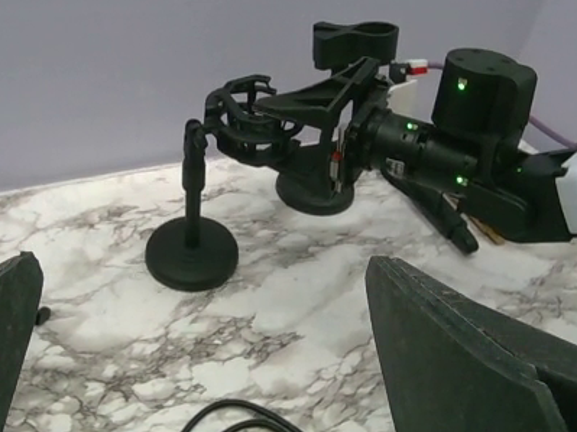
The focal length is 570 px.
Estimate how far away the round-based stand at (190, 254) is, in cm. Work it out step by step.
Real size ≈ 10.7 cm
Edges: (145, 254), (237, 254)
Apparent size = 237 - 145 = 92 px
Distance = focal length * real size / apparent size = 570 * 10.7 / 92 = 66.3 cm
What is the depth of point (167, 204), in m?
0.752
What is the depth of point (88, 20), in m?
0.660
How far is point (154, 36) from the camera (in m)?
0.703
